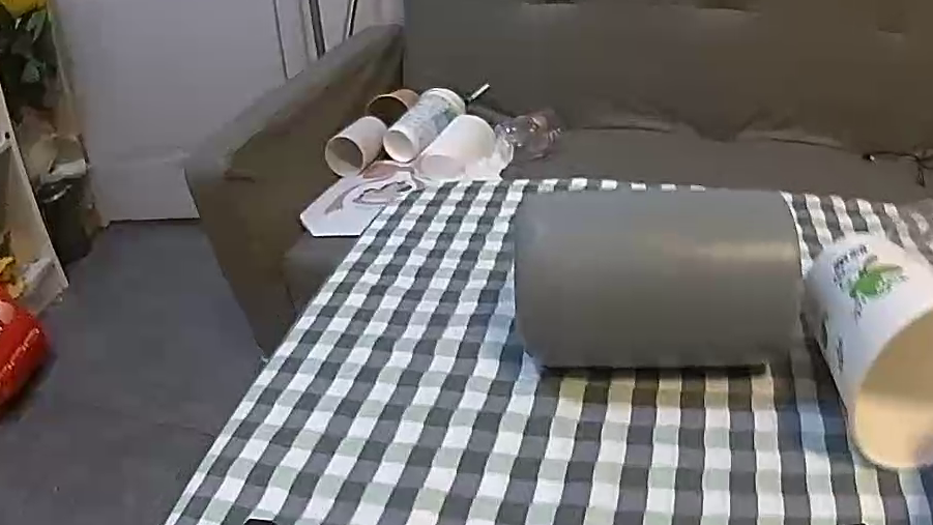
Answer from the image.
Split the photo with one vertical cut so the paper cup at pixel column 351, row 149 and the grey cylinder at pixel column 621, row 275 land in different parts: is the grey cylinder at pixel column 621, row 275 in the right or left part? right
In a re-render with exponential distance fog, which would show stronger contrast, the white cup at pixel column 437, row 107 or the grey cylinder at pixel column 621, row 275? the grey cylinder
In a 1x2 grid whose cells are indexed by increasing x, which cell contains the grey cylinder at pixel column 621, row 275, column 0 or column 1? column 1
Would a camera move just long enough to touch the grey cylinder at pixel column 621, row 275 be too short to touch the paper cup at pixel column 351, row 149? yes
